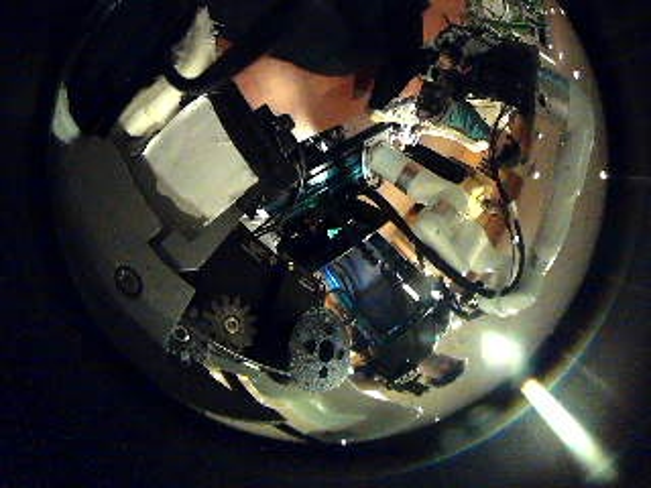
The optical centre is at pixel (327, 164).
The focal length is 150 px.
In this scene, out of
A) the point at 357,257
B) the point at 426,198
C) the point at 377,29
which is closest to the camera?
the point at 377,29

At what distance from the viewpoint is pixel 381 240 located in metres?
0.74

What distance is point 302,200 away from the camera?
0.44m

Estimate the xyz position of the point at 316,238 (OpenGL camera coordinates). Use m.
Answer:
(-0.039, -0.256, -0.498)

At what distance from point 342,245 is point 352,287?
17.16 inches

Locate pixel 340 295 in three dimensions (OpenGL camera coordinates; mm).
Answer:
(62, -627, -589)

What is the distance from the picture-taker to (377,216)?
1.543 feet

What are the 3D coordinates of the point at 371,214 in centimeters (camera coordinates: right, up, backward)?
(14.6, -16.7, -49.1)

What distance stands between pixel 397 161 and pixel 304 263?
403mm

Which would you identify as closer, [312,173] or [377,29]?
[377,29]

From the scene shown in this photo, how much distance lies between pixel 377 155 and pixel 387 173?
0.06 m

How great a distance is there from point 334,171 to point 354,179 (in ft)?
0.35

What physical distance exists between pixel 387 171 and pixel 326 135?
20.6cm

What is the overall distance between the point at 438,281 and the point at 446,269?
45.4 cm

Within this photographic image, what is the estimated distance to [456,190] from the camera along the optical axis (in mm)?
294

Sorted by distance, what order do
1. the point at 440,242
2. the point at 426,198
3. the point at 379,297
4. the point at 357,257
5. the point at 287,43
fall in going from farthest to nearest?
the point at 357,257 → the point at 379,297 → the point at 426,198 → the point at 440,242 → the point at 287,43

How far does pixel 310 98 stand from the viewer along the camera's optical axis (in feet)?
0.78

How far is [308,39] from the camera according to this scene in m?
0.18

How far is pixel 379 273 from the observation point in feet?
2.14

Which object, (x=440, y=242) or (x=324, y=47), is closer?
(x=324, y=47)

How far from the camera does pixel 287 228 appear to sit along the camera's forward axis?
47.1 cm

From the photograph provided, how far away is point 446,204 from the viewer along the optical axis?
28.8cm

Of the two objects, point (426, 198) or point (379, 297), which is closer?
point (426, 198)
